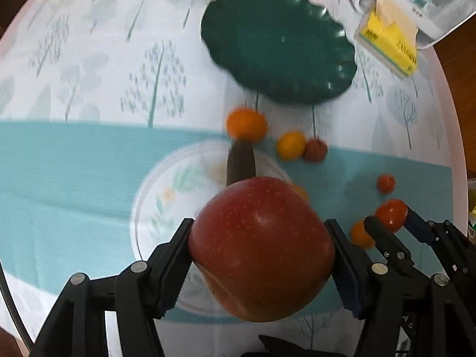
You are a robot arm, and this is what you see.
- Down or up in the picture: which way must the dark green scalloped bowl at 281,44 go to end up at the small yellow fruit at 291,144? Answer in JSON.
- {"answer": "down"}
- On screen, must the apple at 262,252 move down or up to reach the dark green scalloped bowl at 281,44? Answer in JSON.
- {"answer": "up"}
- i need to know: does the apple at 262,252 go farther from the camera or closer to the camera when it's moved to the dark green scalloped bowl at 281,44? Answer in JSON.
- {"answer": "farther"}
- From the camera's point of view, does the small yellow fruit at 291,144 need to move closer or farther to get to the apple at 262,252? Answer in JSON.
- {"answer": "closer"}
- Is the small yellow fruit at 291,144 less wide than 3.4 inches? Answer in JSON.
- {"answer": true}
